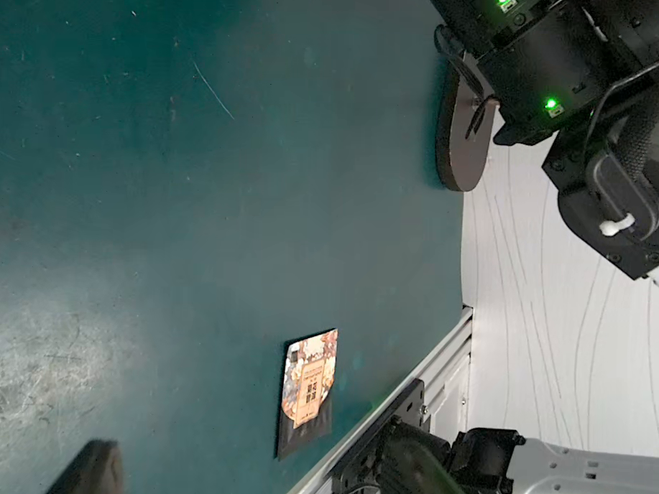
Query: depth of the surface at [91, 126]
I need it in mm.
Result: 220 millimeters
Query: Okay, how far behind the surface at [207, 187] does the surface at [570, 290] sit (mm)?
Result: 443 millimeters
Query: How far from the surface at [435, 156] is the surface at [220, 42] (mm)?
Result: 375 millimeters
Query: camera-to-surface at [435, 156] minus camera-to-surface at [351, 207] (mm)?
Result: 156 millimeters
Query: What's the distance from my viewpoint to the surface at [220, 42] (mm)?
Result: 283 millimeters
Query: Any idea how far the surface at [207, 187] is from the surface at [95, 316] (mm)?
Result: 98 millimeters
